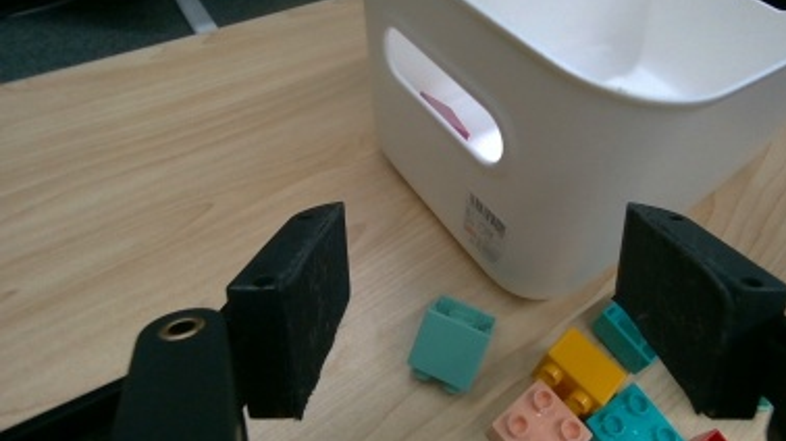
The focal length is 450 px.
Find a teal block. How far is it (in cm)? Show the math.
Position in the image: (452, 344)
Edge pixels: (438, 378), (466, 304)
Apparent size = sqrt((466 - 438)^2 + (378 - 304)^2) = 79 px
Real size: about 3.9 cm
Depth = focal length * real size / apparent size = 450 * 3.9 / 79 = 22.2 cm
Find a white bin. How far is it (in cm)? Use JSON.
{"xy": [699, 63], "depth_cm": 33.9}
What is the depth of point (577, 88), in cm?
12.9
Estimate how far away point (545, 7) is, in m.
0.332
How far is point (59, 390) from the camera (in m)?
0.201
